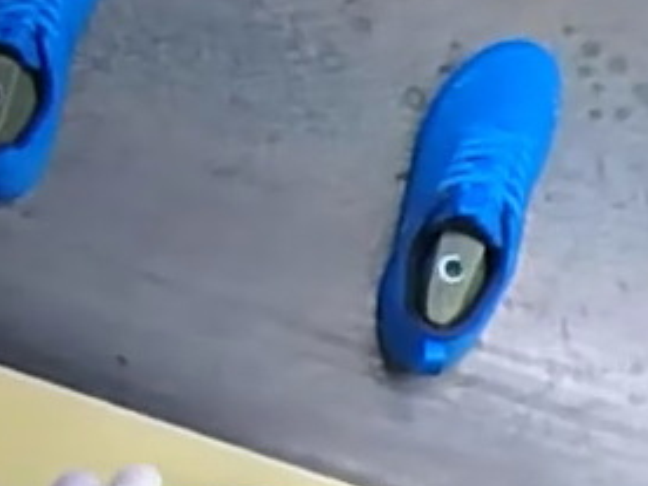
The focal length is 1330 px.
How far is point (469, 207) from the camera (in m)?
0.793
